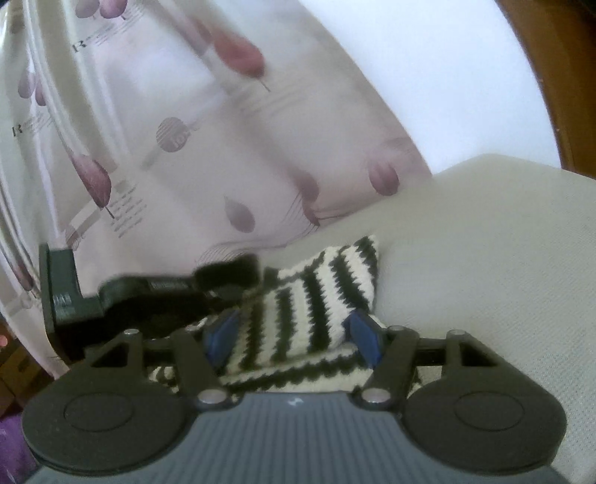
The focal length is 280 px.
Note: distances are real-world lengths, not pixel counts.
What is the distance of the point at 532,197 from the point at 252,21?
1.632ft

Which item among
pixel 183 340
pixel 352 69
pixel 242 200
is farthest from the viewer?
pixel 242 200

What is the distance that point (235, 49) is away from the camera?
1.244ft

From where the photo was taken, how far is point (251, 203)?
49.2cm

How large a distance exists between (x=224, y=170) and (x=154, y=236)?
208mm

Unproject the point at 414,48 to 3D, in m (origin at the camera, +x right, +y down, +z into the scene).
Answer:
(0.193, -0.343, 0.347)

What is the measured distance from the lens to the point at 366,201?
0.475 metres

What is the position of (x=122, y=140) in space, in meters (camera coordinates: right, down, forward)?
(-0.361, -0.225, 0.446)

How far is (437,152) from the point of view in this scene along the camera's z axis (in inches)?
16.98

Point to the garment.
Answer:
(317,297)

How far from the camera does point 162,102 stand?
42.4 centimetres

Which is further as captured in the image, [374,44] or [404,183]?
[404,183]

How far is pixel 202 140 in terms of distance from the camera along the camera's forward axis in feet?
1.479

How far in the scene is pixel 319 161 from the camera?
1.479 ft

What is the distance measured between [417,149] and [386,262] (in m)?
0.258

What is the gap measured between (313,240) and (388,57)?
1.160 feet

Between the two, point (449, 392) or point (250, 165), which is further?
point (250, 165)

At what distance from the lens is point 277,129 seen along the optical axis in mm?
435
